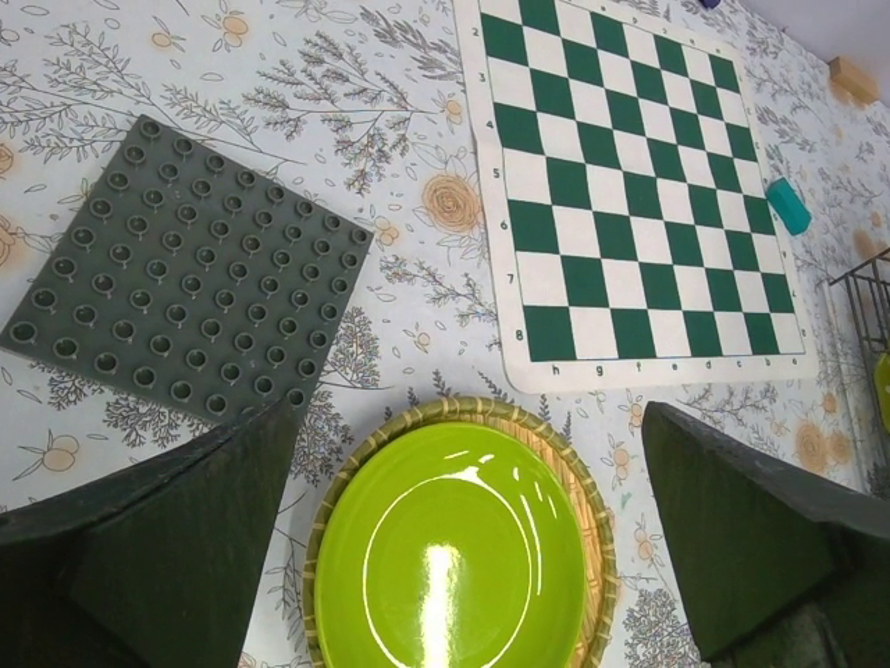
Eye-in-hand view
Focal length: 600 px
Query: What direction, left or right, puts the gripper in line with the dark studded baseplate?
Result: Left.
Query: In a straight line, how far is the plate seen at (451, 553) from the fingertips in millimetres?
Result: My estimate: 182 millimeters.
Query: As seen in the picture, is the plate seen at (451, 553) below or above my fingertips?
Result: In the picture, the plate seen at (451, 553) is below the fingertips.
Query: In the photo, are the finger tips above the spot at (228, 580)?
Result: Yes.
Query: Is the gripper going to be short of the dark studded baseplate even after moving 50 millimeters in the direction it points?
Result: yes
